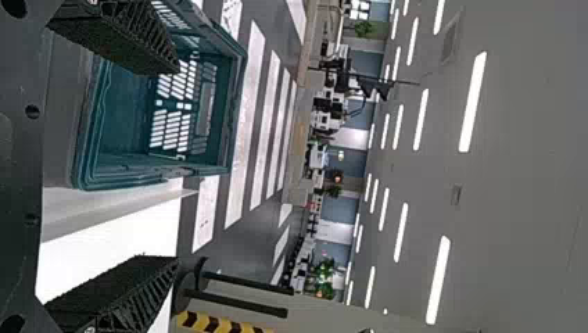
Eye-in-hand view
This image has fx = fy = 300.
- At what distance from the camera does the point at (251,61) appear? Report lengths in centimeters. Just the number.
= 323.9
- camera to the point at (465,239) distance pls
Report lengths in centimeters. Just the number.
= 347.7
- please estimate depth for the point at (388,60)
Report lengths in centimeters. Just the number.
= 1157.2
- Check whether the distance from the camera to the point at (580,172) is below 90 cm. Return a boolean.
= false
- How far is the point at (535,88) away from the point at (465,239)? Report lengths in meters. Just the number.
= 1.767
